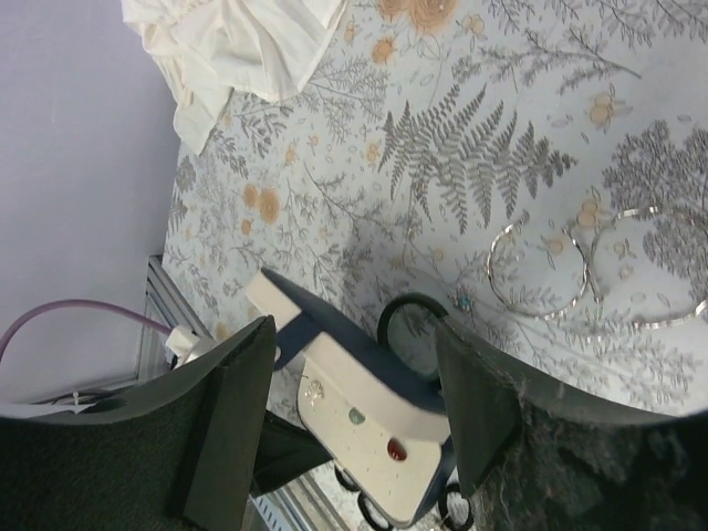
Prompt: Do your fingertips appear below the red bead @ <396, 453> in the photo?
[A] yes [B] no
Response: B

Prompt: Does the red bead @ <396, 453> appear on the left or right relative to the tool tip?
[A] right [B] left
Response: A

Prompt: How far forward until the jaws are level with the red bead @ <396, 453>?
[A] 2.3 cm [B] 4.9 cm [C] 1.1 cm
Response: A

